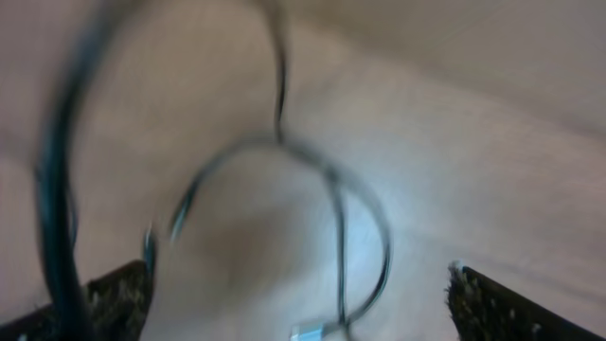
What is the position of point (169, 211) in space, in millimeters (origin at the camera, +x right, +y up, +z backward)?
(-121, -37, -277)

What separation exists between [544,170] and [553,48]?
0.438 feet

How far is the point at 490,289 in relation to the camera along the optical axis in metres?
0.08

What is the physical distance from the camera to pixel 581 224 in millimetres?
309

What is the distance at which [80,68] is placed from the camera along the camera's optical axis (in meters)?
0.29

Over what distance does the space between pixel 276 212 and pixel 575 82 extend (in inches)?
13.51

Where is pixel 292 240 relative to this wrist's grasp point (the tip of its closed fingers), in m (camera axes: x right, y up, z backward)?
(-0.010, -0.030, -0.188)

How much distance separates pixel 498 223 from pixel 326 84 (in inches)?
8.59

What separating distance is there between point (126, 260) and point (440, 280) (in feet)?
0.94

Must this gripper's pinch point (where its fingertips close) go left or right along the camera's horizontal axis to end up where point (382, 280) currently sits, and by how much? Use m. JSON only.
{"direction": "right", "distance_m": 0.073}

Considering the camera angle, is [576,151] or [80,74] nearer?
[80,74]

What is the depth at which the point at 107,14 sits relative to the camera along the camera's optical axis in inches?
11.62

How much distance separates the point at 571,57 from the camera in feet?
1.08

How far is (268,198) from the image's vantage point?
28.6 cm

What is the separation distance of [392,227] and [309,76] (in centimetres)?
16.8

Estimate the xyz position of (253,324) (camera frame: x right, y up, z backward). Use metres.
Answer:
(-0.045, -0.135, -0.271)

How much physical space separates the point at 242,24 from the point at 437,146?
0.753 feet

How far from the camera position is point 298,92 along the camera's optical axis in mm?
301

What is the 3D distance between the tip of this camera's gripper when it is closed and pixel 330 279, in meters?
0.20

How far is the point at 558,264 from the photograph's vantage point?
0.988 feet

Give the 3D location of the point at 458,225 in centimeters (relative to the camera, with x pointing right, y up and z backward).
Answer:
(15.0, -5.3, -29.7)

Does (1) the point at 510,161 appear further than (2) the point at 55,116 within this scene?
Yes

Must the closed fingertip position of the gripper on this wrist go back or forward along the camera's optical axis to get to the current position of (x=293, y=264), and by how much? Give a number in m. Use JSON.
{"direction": "forward", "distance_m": 0.185}

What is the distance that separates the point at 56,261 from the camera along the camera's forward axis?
0.864 feet
